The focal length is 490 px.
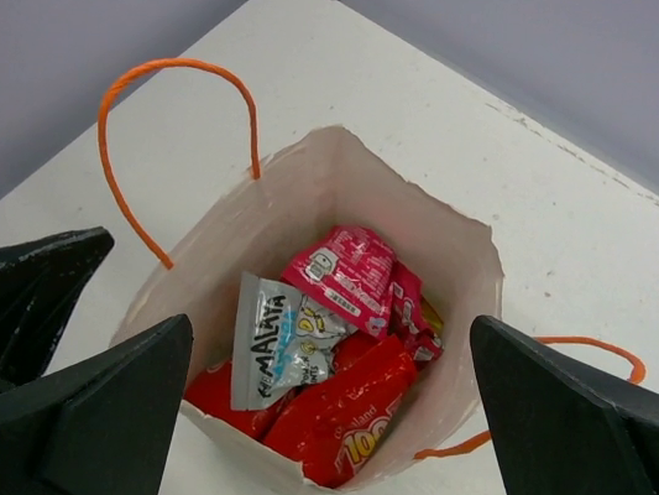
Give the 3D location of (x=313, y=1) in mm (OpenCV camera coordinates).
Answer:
(-24, -360, 726)

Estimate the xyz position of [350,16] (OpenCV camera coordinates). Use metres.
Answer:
(0.030, -0.333, 0.715)

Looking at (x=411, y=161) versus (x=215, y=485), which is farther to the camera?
(x=411, y=161)

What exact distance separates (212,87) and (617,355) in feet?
1.934

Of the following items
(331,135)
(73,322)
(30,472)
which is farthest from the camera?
(73,322)

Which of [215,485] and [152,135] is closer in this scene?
[215,485]

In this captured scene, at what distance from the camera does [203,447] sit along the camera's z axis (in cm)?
46.7

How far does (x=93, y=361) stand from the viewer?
0.336ft

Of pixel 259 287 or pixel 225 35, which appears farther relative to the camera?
pixel 225 35

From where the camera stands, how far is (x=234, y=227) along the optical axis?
0.311 metres

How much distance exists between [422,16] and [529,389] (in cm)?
68.8

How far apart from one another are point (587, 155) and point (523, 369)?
61.3cm

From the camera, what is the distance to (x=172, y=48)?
0.692m

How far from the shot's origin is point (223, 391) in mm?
358

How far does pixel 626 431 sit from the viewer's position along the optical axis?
0.069 meters

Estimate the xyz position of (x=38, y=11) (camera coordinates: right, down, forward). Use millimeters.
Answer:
(-309, -250, 526)

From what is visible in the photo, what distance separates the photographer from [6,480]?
2.56 inches

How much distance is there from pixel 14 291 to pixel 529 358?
192 mm

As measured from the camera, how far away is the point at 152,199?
58.0 cm

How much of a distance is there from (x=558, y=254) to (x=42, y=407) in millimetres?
582

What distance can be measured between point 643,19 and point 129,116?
1.968ft

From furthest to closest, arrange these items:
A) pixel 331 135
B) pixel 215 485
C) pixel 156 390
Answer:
1. pixel 215 485
2. pixel 331 135
3. pixel 156 390

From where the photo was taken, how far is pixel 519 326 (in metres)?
0.528
